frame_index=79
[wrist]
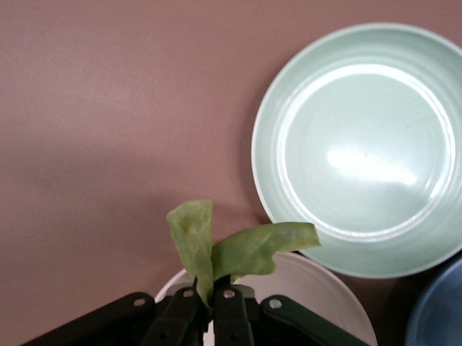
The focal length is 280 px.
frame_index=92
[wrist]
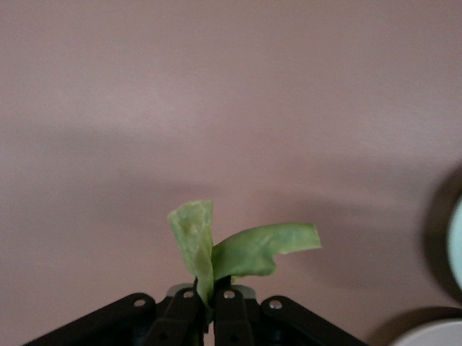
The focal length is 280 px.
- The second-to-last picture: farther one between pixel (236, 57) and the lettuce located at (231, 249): pixel (236, 57)
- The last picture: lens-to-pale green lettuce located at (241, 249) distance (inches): 5.8
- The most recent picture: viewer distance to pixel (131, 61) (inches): 12.6
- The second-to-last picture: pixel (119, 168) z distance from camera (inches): 9.8
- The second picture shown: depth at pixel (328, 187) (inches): 12.4
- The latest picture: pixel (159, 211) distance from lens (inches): 13.4
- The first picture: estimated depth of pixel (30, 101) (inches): 9.8
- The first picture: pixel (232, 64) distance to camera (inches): 9.6
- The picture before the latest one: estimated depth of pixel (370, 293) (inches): 9.8
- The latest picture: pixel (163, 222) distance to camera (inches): 13.5
